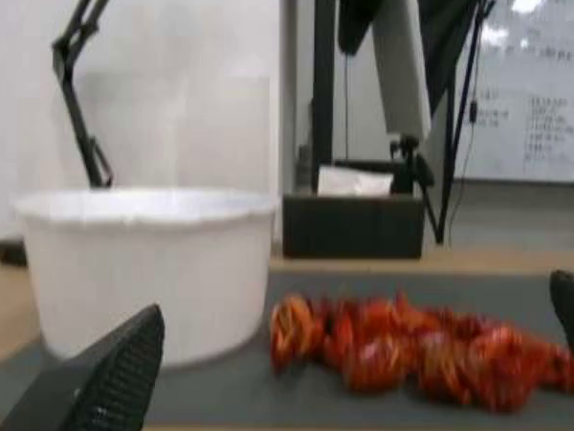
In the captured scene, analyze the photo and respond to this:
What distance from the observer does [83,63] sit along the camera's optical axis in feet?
2.92

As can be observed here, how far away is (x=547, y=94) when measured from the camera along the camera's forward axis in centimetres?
251.9

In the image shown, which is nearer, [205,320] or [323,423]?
[323,423]

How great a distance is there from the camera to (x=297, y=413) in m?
0.30

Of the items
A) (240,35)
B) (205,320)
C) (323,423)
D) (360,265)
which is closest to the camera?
(323,423)

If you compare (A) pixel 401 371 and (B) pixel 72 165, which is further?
(B) pixel 72 165

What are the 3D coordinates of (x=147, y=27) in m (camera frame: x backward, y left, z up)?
(-0.877, 0.250, 0.252)

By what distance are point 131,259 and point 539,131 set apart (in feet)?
8.82

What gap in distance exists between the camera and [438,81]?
143.2cm

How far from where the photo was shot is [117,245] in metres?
0.33

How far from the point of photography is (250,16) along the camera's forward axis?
0.87 m

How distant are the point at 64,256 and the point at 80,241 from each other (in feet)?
0.07

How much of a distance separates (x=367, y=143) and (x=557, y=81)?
3.485ft

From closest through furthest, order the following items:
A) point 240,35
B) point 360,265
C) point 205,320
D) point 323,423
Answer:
point 323,423
point 205,320
point 360,265
point 240,35

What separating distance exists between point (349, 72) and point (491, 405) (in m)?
2.58

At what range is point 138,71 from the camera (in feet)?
2.91

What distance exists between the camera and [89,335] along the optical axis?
35.4 cm

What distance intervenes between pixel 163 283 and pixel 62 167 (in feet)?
2.17

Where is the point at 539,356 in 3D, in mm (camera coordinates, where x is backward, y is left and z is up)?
(-313, -178, -75)

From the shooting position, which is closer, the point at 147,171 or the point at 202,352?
the point at 202,352

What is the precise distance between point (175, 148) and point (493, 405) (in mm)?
720

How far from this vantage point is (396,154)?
2.24 meters

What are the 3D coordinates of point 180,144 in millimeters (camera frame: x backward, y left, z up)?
(-893, 198, 97)
